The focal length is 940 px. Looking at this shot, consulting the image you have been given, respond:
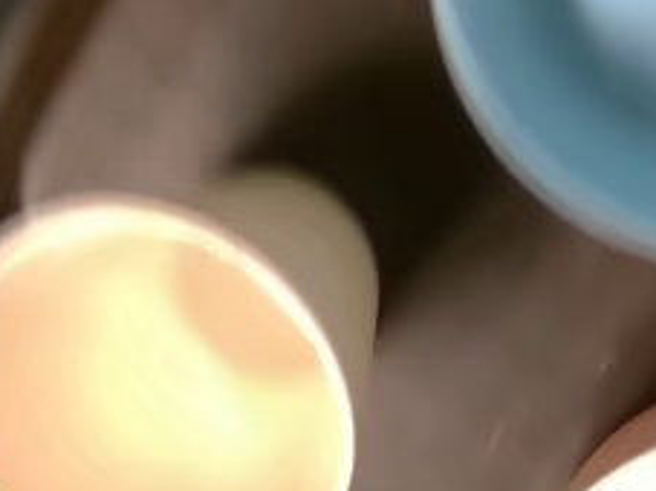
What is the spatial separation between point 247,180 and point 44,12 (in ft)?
0.221

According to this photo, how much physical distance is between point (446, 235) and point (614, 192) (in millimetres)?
59

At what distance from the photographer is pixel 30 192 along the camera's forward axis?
251mm

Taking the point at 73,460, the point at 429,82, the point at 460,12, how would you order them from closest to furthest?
the point at 460,12 → the point at 73,460 → the point at 429,82

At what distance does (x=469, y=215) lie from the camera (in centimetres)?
22.6

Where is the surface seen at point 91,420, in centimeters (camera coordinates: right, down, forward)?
(-5.1, 3.7, 19.9)

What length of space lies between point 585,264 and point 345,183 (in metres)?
0.060

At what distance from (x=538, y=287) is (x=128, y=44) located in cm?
11.8

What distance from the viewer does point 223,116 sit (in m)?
0.234

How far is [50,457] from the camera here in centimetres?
18.8

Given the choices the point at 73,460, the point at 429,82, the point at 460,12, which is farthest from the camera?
the point at 429,82

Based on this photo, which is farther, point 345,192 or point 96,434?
point 345,192

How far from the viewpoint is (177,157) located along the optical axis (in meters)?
0.239

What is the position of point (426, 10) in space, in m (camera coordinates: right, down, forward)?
(0.022, -0.054, 0.217)

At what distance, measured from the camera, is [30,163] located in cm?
24.9

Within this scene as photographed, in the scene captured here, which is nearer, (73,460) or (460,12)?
(460,12)

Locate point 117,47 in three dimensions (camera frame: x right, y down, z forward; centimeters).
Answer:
(-5.4, -5.0, 23.6)

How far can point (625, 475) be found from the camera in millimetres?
192

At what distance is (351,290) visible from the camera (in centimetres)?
20.6

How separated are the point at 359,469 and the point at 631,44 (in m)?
0.125

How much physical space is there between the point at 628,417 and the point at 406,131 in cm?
8.7

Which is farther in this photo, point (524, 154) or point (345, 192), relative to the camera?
point (345, 192)

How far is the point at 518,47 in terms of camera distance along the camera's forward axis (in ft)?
0.615
